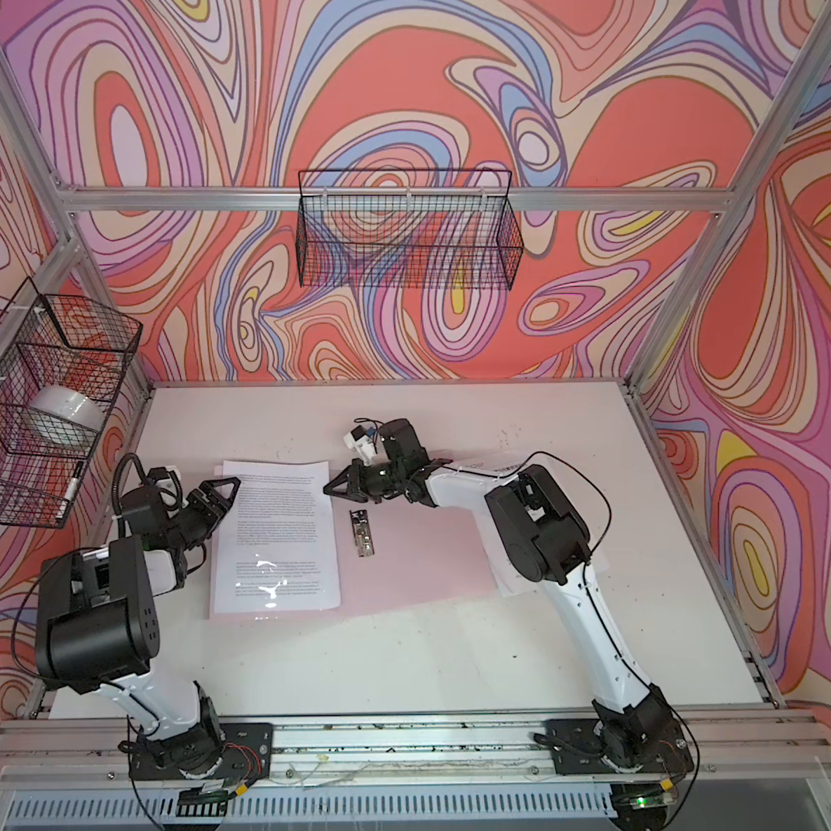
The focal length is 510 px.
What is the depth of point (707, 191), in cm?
93.0
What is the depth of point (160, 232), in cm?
98.5
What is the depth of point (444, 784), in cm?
72.7
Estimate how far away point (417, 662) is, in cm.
83.6
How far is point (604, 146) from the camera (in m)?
0.879
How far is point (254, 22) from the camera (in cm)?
75.8
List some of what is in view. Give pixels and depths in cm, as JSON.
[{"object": "aluminium mounting rail", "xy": [25, 752], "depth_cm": 75.5}, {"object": "white tape roll", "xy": [66, 415], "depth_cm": 74.7}]
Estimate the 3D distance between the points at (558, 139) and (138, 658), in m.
0.982
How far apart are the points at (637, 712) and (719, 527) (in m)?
0.507
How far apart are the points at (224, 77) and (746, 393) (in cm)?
102.6
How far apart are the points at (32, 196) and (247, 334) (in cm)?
45.9
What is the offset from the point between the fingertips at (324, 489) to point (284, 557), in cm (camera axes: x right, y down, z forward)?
-6.2, 11.1, -10.1
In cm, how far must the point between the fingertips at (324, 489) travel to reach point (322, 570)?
17.0
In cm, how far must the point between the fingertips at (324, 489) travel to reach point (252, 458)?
17.7
